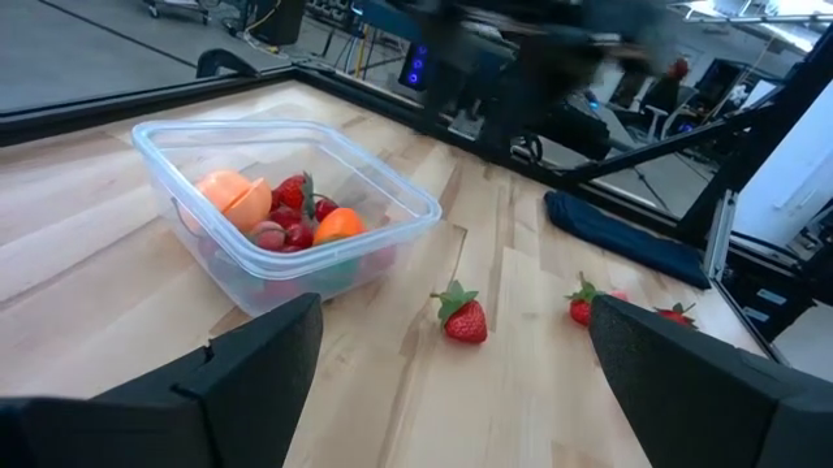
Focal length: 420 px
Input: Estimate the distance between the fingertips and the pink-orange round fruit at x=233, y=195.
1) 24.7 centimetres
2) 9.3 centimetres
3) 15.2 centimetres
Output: 1) 24.7 centimetres
